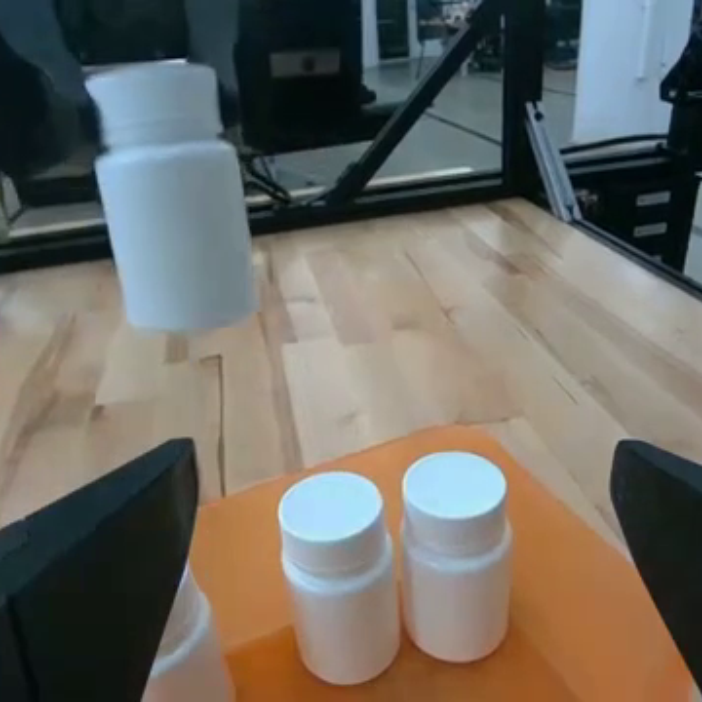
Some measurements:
Q: Which way should the wrist shift in the image, left or right, to go from hovering above the bottle at <334, 537> to hovering above the white cap at <455, 480>?
A: right
Q: To keep a tool well away from the white cap at <455, 480>, on which side of the bottle at <334, 537> should it wait, right or left in the image?
A: left
